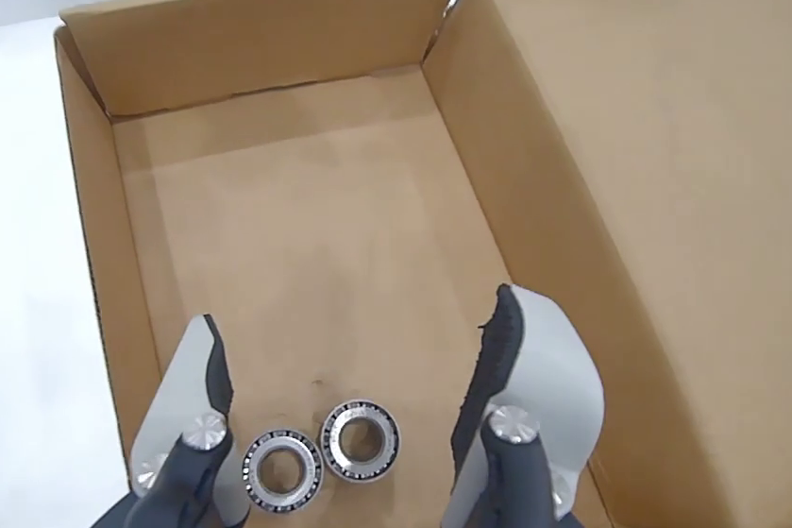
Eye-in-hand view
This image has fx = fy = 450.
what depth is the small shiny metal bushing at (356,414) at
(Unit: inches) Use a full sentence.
From the viewpoint of this photo, the small shiny metal bushing at (356,414) is 8.4 inches away.
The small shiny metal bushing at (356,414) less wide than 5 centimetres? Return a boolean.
True
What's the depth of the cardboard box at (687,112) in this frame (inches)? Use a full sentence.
From the viewpoint of this photo, the cardboard box at (687,112) is 7.8 inches away.
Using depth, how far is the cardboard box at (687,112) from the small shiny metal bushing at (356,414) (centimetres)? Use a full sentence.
Between the cardboard box at (687,112) and the small shiny metal bushing at (356,414), the distance is 20.8 centimetres.
